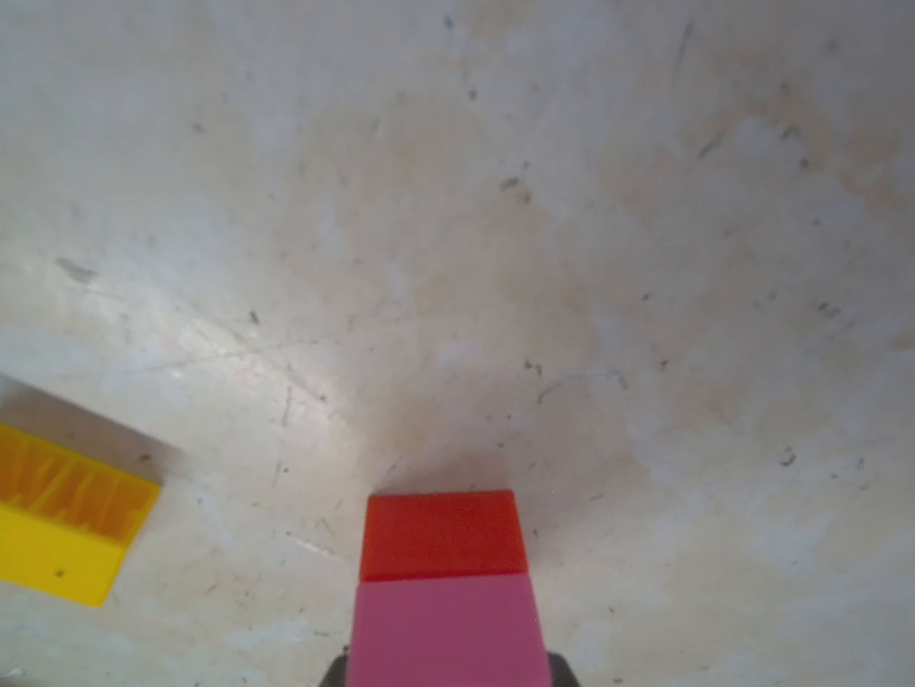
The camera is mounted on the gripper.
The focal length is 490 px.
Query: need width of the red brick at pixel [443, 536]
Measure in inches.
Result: 0.6 inches
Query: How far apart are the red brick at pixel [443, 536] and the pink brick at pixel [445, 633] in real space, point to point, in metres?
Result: 0.019 metres
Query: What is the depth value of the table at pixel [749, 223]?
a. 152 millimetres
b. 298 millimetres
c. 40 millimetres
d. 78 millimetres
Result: d
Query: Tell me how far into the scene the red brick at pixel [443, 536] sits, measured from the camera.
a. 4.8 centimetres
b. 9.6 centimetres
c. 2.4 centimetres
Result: b
